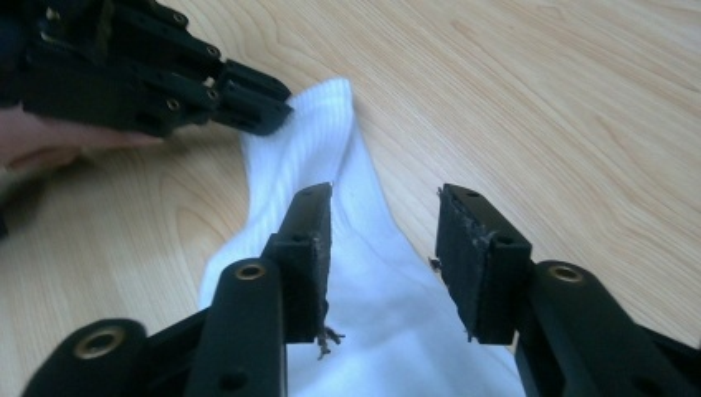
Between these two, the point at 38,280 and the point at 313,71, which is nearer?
the point at 38,280

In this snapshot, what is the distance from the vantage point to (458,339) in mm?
157

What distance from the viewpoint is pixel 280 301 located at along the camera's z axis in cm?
6.3

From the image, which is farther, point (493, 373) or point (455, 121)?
point (455, 121)

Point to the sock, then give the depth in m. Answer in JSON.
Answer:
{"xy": [331, 166], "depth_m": 0.204}

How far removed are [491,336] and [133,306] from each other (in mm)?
179

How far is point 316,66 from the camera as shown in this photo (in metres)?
0.250

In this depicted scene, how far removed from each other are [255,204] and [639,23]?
279mm

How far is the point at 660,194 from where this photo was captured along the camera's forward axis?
184 millimetres

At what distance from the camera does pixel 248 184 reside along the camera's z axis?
20.8 cm

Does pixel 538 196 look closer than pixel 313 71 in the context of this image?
Yes

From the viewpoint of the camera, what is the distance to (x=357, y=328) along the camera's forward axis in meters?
0.163

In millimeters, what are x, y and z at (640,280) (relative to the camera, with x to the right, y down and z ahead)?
(136, 38, 166)

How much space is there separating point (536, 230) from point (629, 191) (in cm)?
5.6

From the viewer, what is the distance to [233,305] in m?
0.062

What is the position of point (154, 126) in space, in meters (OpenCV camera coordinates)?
(-0.090, -0.033, 0.164)

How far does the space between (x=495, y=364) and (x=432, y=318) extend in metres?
0.031

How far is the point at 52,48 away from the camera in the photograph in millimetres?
133
